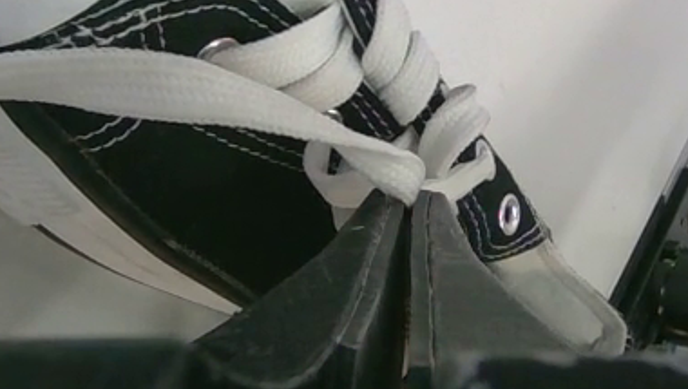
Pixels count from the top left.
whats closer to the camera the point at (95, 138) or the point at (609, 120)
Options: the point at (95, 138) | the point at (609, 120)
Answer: the point at (95, 138)
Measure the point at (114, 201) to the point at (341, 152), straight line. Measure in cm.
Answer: 4 cm
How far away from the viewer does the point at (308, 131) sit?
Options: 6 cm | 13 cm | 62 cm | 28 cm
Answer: 13 cm
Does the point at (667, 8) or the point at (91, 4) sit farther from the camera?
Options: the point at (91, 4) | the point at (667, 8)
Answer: the point at (667, 8)
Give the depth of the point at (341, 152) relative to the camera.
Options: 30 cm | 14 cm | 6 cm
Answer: 14 cm
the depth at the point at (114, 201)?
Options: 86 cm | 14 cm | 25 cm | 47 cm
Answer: 14 cm
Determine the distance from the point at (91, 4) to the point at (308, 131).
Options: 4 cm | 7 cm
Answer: 4 cm
